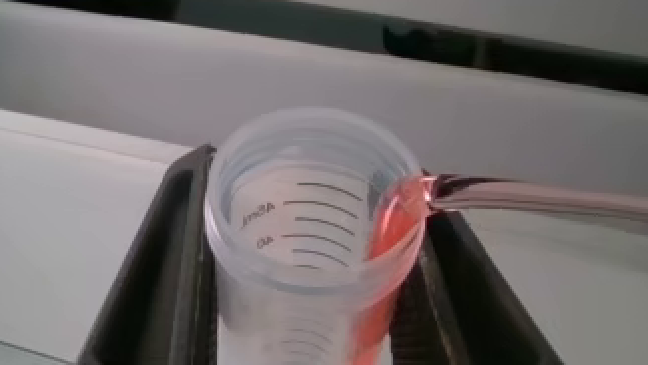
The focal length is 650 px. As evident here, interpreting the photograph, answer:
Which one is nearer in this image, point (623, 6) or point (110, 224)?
point (110, 224)

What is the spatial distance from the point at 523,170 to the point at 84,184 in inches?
25.49

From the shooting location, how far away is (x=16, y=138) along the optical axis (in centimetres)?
85.1

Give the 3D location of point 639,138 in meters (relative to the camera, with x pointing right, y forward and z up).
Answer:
(0.439, 0.979, 0.061)

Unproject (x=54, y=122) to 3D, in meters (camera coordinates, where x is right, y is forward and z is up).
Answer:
(-0.379, 0.869, 0.085)

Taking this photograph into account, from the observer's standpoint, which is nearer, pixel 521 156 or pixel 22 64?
pixel 521 156

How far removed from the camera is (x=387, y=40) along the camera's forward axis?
144.6 centimetres

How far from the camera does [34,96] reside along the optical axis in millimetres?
1145

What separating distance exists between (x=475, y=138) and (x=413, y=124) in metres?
0.09

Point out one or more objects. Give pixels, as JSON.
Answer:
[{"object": "tube", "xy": [296, 302]}]

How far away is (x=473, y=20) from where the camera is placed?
4.617 feet

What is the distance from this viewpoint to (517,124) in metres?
1.00

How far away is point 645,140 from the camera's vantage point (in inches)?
38.54

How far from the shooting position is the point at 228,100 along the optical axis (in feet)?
3.53

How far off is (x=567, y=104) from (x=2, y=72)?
95.8cm

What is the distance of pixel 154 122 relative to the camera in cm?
112.1

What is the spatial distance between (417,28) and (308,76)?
483mm

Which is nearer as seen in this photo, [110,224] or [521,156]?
[110,224]
